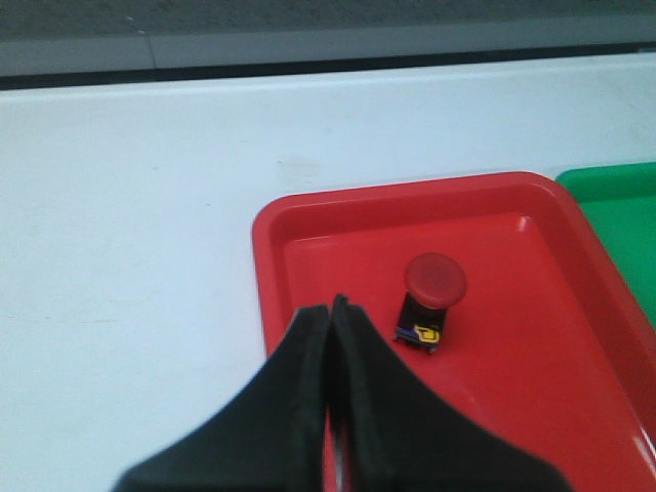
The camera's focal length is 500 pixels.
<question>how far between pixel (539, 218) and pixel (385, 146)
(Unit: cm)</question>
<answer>15.2 cm</answer>
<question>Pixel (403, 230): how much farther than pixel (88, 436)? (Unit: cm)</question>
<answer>10.4 cm</answer>
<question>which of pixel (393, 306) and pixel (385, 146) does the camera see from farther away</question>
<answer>Pixel (385, 146)</answer>
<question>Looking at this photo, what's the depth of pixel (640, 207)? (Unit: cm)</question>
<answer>44.9 cm</answer>
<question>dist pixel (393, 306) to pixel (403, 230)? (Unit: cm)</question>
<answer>7.4 cm</answer>
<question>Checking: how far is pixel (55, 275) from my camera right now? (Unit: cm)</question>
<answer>38.2 cm</answer>
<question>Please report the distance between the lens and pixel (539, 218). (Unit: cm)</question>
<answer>42.4 cm</answer>
